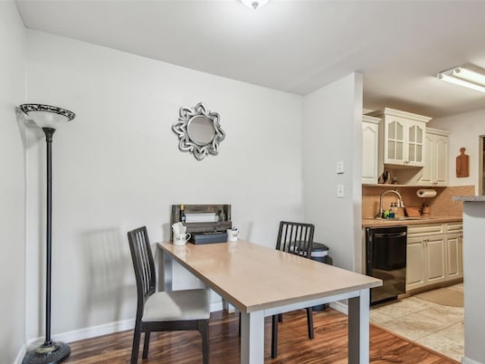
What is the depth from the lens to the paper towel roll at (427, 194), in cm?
403.1
